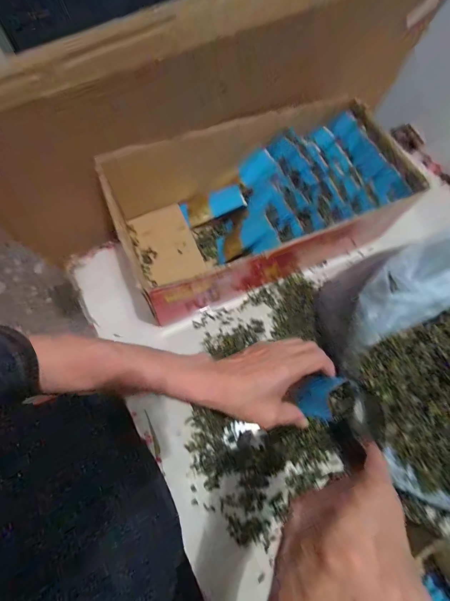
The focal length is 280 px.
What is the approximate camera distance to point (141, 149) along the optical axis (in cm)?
40.5

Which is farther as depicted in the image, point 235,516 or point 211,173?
point 211,173

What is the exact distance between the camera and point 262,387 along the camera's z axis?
0.28m

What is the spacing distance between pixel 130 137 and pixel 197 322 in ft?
0.93

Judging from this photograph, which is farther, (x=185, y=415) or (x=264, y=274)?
(x=264, y=274)

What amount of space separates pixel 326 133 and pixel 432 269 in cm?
27.8

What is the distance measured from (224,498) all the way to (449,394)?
0.31 m

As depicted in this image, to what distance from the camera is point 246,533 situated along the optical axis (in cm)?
35.9

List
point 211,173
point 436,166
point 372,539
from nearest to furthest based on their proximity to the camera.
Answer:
point 372,539 < point 211,173 < point 436,166

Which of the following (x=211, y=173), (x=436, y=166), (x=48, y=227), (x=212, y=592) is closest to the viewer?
(x=212, y=592)

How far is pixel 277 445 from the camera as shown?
0.39 m

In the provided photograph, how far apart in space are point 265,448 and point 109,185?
1.497 ft

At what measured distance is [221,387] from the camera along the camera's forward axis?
28.9 cm

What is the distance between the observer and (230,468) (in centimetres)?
38.6

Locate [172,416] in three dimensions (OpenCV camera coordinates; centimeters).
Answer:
(-7.6, 16.8, 40.7)

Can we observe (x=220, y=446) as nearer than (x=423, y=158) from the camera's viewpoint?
Yes

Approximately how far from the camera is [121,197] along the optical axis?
18.26 inches

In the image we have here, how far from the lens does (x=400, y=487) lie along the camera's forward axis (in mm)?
317

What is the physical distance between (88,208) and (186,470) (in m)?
0.42

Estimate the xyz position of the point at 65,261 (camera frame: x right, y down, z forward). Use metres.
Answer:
(-0.269, -0.065, 0.471)

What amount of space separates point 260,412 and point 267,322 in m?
0.20

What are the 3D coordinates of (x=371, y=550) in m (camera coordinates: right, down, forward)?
(0.083, 0.141, 0.158)

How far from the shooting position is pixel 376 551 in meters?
0.16
